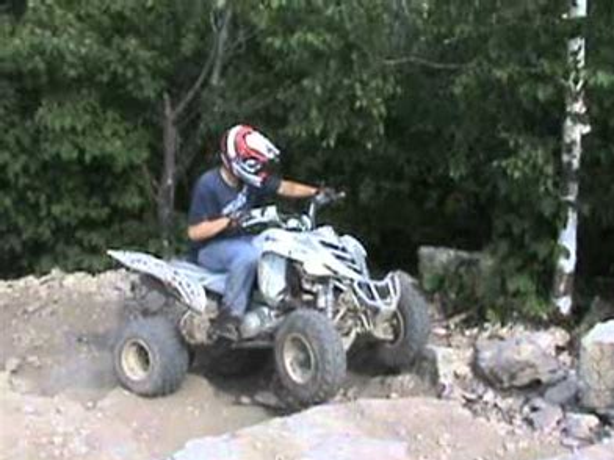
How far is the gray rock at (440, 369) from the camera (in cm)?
640.2
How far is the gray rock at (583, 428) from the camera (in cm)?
547.7
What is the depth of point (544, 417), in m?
5.664
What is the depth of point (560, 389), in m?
5.867
